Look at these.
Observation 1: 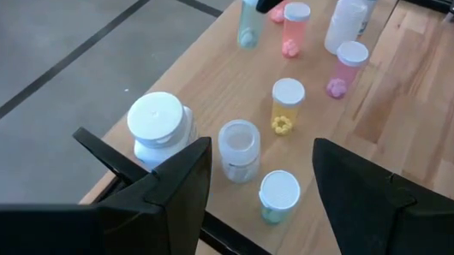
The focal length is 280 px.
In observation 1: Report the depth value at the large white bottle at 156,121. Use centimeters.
Approx. 19.1 cm.
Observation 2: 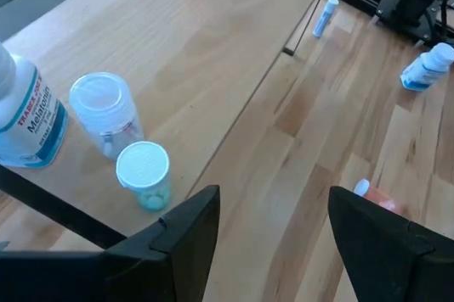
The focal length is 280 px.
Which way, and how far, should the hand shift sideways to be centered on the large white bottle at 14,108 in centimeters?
Left: 13.7 cm.
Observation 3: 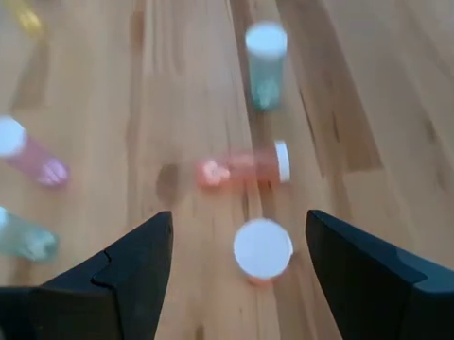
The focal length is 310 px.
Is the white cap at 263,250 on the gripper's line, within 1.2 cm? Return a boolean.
False
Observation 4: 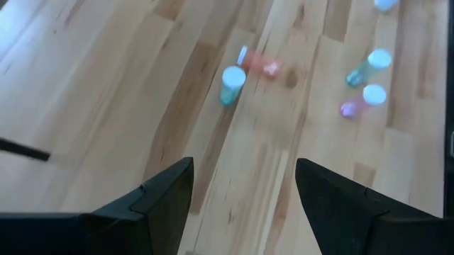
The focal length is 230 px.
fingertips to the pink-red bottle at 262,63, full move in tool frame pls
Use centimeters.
Right: 3.9 cm; up: 3.1 cm; forward: 25.9 cm.
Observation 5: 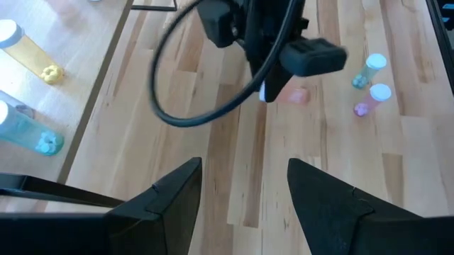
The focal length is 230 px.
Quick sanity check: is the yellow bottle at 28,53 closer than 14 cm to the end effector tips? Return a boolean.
False
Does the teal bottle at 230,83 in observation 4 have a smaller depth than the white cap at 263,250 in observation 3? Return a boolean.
False
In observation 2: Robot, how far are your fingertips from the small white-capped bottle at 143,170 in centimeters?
Approx. 7.5 cm.
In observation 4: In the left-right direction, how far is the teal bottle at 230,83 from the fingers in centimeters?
Left: 0.8 cm.
